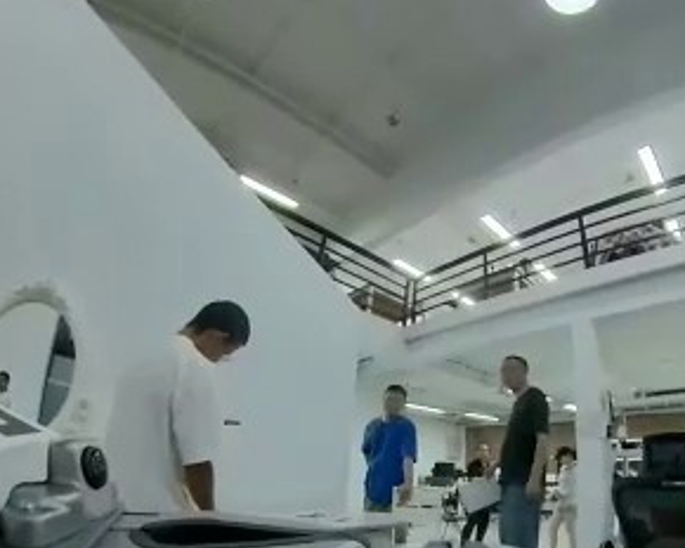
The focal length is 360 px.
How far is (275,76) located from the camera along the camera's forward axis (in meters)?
5.149

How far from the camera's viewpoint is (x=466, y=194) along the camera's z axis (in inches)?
220.53

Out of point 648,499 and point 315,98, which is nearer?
point 648,499

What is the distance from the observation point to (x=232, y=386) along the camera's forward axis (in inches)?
65.01

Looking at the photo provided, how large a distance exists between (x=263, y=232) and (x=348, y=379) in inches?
41.06

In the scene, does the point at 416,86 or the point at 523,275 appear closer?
the point at 523,275

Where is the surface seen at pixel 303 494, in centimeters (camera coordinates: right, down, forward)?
(-26.2, 111.9, 167.0)

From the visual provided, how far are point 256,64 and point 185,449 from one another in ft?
17.630

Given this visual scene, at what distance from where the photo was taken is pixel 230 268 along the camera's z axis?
1.967 metres

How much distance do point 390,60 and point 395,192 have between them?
222.9 centimetres

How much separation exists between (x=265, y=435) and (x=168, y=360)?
78.6 centimetres

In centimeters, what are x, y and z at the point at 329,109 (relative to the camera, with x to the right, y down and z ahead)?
(-26.6, -241.6, 542.0)

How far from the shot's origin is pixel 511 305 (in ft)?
11.254

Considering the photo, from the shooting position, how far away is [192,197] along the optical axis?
198.7cm

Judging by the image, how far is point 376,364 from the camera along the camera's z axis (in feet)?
16.565

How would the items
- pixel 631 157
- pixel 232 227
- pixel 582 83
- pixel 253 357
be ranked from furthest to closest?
pixel 631 157 > pixel 582 83 > pixel 232 227 > pixel 253 357

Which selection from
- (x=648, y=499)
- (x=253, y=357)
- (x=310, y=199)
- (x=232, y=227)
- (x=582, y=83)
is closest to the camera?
(x=648, y=499)

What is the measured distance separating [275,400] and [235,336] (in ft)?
2.115

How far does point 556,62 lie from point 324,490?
16.266 feet

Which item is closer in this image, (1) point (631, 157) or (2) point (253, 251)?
(2) point (253, 251)

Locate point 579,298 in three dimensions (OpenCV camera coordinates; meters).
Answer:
(2.191, 0.140, 2.867)

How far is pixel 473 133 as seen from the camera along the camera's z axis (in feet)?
16.088

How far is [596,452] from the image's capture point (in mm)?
2091
